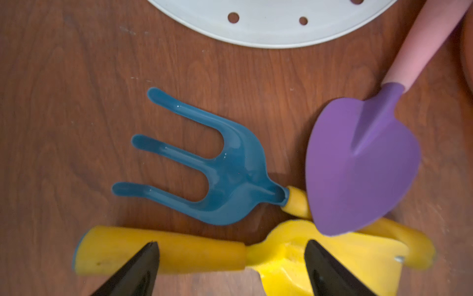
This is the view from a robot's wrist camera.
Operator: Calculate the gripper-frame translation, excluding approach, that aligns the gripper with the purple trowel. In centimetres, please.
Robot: 9.6 centimeters right and 2.9 centimeters up
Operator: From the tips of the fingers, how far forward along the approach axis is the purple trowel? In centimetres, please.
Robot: 4.3 centimeters
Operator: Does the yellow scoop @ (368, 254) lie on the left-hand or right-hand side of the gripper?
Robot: Right
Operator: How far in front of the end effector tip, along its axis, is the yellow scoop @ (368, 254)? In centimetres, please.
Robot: 0.7 centimeters
